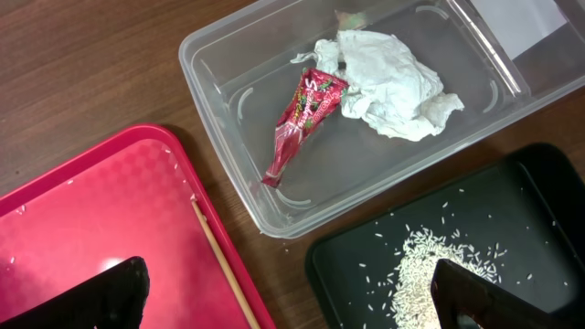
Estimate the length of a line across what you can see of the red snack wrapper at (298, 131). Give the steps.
Real size ≈ 13.5 cm
Edge pixels: (271, 187), (328, 73)
Size in the image = √((328 - 271)² + (187 - 73)²) = 127 px
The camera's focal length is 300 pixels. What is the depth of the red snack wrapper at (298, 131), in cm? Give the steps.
Distance = focal length × real size / size in the image = 300 × 13.5 / 127 = 31.9 cm
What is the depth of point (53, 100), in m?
0.36
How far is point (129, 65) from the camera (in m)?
0.36
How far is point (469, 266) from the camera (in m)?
0.30
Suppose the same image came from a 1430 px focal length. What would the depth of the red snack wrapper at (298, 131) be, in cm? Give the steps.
Distance = focal length × real size / size in the image = 1430 × 13.5 / 127 = 152.0 cm
